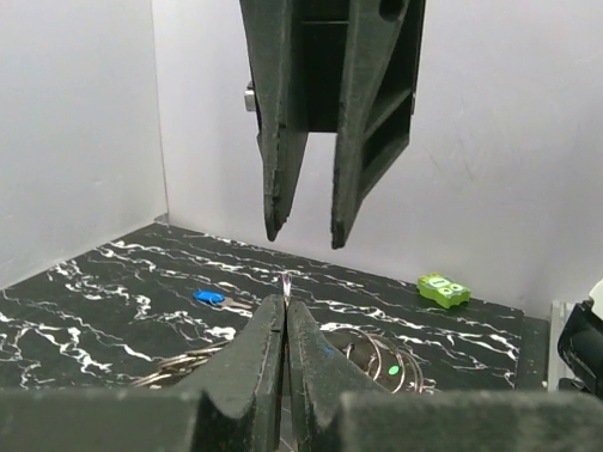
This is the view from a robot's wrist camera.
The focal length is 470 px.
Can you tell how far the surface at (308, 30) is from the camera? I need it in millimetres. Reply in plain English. Looking through the camera, the surface at (308, 30) is about 194 mm away.
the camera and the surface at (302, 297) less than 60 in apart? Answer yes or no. Yes.
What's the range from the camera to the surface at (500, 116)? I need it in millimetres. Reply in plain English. From the lens, the surface at (500, 116) is about 648 mm away.
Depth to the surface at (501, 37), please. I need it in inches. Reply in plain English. The camera sees the surface at (501, 37) at a depth of 24.4 in.
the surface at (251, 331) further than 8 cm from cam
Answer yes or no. Yes.
